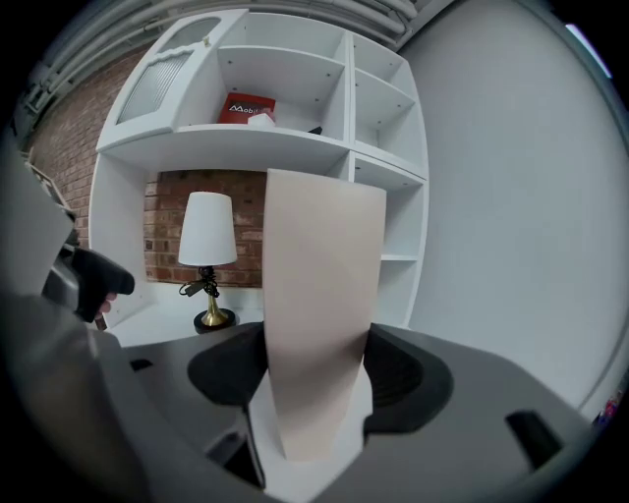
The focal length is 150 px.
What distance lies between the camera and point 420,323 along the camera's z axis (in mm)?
683

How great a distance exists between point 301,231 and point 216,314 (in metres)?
0.470

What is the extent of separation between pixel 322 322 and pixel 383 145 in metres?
0.759

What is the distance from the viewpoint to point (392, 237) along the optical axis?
0.530 meters

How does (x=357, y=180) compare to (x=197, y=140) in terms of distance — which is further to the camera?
(x=357, y=180)

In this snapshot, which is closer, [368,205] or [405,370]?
[405,370]

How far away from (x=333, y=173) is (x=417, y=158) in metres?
0.308

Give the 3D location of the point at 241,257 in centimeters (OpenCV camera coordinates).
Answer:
(-30.8, 2.6, 56.1)

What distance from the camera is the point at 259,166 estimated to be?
0.434 metres

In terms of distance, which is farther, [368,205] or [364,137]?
[364,137]

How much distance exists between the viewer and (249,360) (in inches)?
2.39

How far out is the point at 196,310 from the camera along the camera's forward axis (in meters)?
0.442

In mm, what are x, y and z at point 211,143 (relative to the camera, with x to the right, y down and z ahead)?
(-261, -266, 272)

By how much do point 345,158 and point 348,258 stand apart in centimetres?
35.7

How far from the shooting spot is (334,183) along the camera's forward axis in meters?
0.063

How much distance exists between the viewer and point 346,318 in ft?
0.239

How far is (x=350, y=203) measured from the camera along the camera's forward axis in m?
0.066

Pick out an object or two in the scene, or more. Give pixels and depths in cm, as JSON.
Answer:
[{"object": "folder", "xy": [319, 315], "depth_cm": 6.9}]
